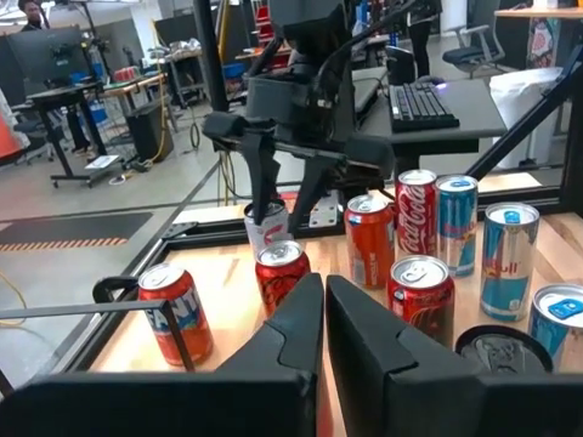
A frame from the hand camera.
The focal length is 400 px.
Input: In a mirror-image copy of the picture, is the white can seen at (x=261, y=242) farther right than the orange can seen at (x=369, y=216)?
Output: Yes
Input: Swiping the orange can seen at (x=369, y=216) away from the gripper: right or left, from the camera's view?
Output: Right
